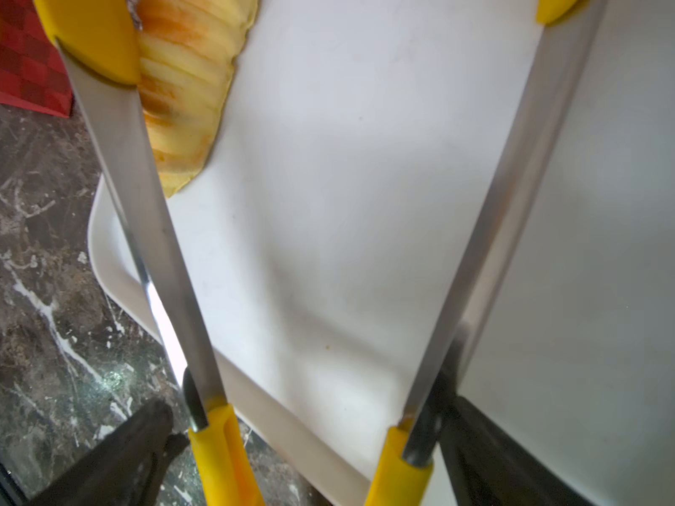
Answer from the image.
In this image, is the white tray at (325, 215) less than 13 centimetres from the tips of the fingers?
yes
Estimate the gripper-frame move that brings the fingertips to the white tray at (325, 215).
right 0.8 centimetres, up 4.5 centimetres and forward 5.6 centimetres
